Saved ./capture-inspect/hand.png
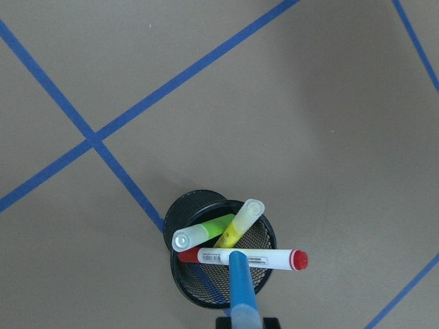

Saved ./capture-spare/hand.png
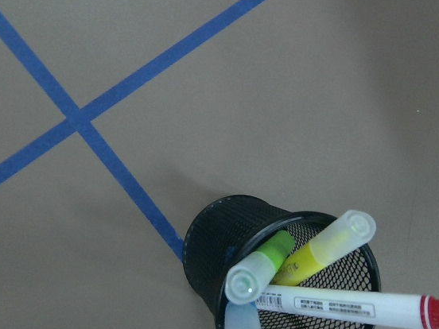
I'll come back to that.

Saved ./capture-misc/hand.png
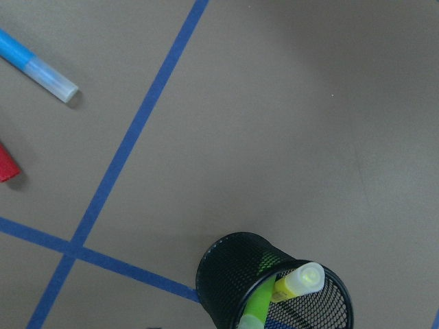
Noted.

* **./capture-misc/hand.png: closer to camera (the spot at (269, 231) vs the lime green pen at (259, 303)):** lime green pen at (259, 303)
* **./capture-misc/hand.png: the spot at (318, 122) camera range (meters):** 0.309
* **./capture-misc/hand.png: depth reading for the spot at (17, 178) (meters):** 0.234
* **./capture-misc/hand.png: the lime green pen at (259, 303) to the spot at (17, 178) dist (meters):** 0.195
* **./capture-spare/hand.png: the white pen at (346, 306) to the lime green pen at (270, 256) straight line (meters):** 0.047
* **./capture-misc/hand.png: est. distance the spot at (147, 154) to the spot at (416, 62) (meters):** 0.302
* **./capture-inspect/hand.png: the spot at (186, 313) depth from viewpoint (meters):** 0.350
